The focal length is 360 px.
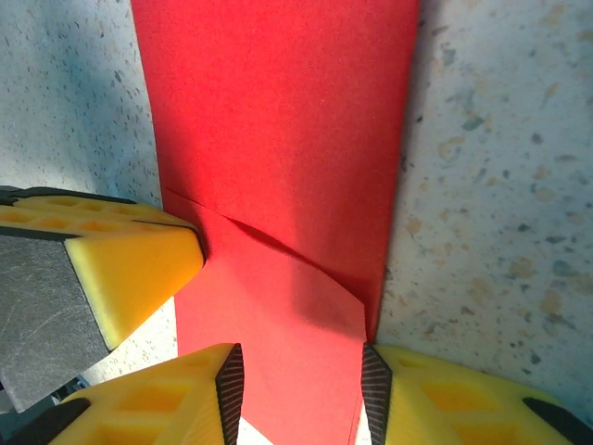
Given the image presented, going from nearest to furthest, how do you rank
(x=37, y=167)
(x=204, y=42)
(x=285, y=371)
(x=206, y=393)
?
1. (x=206, y=393)
2. (x=204, y=42)
3. (x=285, y=371)
4. (x=37, y=167)

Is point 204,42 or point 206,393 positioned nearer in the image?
point 206,393

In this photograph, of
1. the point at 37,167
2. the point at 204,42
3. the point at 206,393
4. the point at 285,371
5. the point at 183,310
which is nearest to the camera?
the point at 206,393

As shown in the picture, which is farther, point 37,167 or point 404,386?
point 37,167

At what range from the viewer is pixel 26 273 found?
9.5 cm

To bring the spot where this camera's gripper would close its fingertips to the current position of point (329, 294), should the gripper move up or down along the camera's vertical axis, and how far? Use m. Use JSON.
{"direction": "up", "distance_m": 0.017}

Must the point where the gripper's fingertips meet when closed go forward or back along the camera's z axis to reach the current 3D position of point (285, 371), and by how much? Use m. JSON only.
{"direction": "forward", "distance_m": 0.026}

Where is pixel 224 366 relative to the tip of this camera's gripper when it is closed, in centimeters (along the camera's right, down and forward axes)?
(-1.7, -0.5, -1.8)

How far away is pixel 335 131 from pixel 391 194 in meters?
0.018

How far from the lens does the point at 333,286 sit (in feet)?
0.305

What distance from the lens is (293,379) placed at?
118 millimetres

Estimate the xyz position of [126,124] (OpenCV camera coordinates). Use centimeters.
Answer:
(-6.8, -4.0, 14.3)

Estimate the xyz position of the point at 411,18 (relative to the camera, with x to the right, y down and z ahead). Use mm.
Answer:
(19, -35, 61)

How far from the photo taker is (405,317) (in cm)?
8.2

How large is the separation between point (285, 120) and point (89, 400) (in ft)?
0.226

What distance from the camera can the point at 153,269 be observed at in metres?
0.112

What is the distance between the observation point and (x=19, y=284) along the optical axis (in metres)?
0.096

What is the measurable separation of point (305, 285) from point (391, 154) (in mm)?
44

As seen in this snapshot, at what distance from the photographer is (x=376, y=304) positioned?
0.280 ft

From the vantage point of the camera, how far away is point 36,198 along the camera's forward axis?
126 millimetres

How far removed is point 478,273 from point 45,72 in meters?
0.220

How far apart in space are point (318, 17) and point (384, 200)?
39 millimetres

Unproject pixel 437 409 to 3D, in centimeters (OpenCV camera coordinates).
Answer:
(2.3, 3.0, 6.0)

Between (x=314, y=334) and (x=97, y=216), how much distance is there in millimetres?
80

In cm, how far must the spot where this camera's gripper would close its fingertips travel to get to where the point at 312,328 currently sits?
1.2

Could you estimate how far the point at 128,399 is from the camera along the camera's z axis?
6.4cm

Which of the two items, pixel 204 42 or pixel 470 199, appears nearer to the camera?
pixel 470 199
